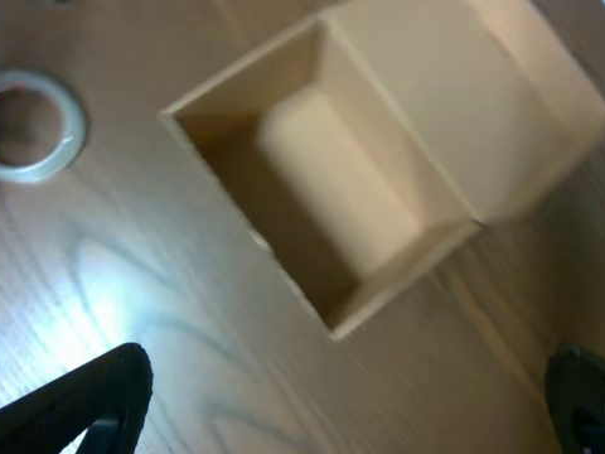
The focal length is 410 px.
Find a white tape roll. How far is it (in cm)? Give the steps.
Location: (8, 81)
Endpoints: (18, 71), (18, 182)
Size in the image = 182 - 71 = 111 px
Real size ≈ 10.0 cm
Depth = focal length × real size / size in the image = 410 × 10.0 / 111 = 36.9 cm
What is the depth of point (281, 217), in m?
0.380
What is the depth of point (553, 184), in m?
0.417
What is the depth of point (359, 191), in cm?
39.2
